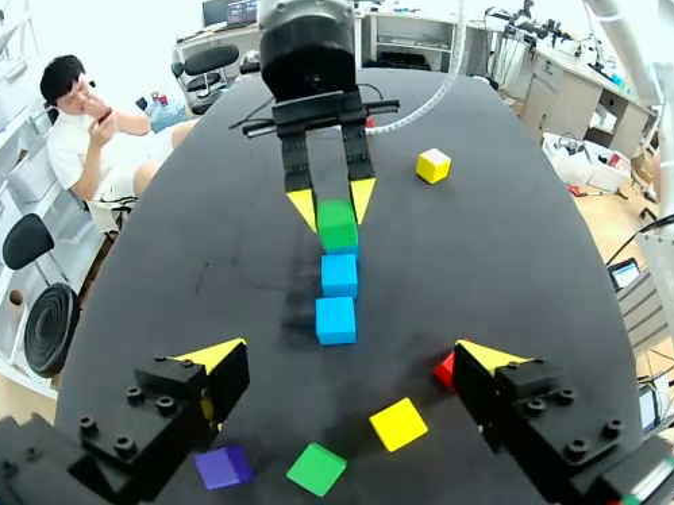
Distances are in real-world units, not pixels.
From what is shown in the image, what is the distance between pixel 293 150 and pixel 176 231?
8.14 inches

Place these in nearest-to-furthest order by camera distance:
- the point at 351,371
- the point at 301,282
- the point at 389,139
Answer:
the point at 351,371, the point at 301,282, the point at 389,139

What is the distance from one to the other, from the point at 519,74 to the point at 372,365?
8.435 feet

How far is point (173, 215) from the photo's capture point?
13.55 inches

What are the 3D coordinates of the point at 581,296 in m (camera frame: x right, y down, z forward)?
(0.280, 0.055, 0.235)

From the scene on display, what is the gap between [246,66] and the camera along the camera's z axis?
220 mm

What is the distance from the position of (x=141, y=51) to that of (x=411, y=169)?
8.213ft

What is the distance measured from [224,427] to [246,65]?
32.7 centimetres

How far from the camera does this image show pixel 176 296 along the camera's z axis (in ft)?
0.889

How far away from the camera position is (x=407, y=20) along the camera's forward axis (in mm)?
1971

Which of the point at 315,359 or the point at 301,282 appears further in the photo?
the point at 301,282

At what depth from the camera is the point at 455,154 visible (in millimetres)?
386

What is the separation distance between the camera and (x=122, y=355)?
0.747 ft

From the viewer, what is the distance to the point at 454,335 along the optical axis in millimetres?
233

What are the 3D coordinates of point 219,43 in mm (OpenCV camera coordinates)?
(-1216, -2074, 2110)

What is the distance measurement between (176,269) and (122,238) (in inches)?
5.37

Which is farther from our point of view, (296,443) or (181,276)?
(181,276)

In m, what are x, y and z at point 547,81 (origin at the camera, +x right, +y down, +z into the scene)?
(1.393, -1.127, 1.240)

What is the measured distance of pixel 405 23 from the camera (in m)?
1.996

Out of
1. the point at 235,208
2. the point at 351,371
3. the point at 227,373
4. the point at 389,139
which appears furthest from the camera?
the point at 389,139

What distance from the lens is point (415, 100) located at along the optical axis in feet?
1.636

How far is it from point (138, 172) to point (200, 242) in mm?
816

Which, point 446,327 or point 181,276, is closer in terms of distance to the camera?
point 446,327
